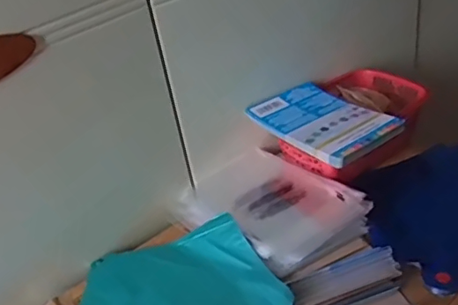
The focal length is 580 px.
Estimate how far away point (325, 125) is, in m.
0.72
